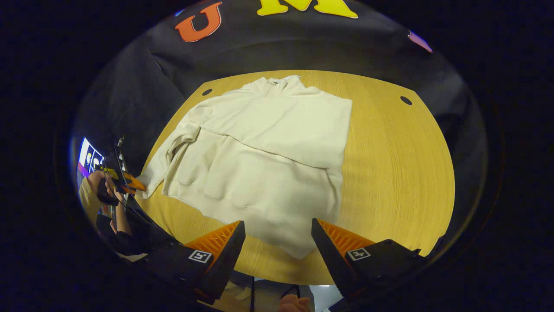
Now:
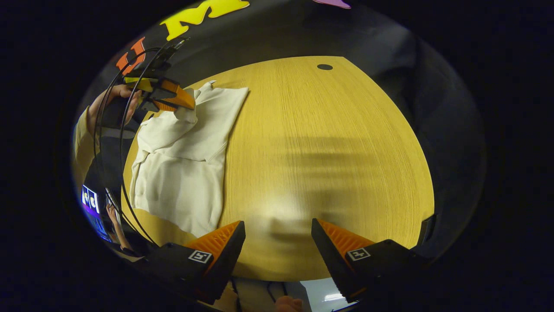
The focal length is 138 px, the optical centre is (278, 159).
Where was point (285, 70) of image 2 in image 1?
[375, 93]
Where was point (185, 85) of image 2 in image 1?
[257, 69]
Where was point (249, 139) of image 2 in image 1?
[364, 157]
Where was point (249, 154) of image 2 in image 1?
[364, 172]
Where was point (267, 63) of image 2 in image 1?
[354, 77]
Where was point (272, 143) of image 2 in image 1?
[382, 167]
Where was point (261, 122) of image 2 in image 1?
[372, 143]
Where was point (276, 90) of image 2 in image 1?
[377, 113]
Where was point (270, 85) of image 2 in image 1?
[369, 105]
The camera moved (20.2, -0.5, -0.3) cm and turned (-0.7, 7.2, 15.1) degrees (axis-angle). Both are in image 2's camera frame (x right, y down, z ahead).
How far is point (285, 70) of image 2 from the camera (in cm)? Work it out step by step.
In image 1: (375, 93)
Lens distortion: too large to triangulate
Depth ~ 39.2 cm
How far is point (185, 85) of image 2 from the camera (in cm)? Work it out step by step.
In image 1: (257, 69)
Lens distortion: too large to triangulate
Depth ~ 49.8 cm
